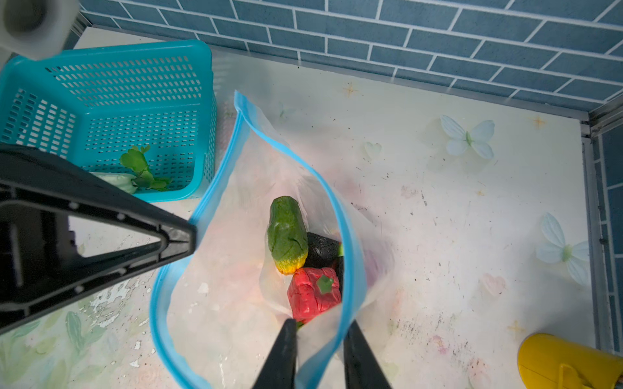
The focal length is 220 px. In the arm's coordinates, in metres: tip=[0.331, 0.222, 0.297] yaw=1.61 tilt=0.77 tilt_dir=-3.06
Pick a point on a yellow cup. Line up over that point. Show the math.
Yellow cup: at (556, 363)
Where the gripper would land: (314, 329)
Offset right in the image ≈ 0.304 m
Offset up in the image ≈ -0.083 m
Image right, in the arm's axes = (cos(yaw), sin(yaw)) = (cos(1.61), sin(1.61)) = (-0.039, 0.999)
Image up, in the arm's axes = (-sin(yaw), cos(yaw)) = (-0.999, -0.039)
Move = offset right × image right + offset up × image up = 0.304 × (-0.039, 0.999) + (-0.083) × (-0.999, -0.039) = (0.071, 0.307) m
Target = tip + move = (0.331, 0.222) + (0.071, 0.307) = (0.402, 0.529) m
Distance to move = √(0.071² + 0.307²) = 0.315 m
Lined up to begin with (within 0.02 m)? 0.315 ≥ 0.02, so no
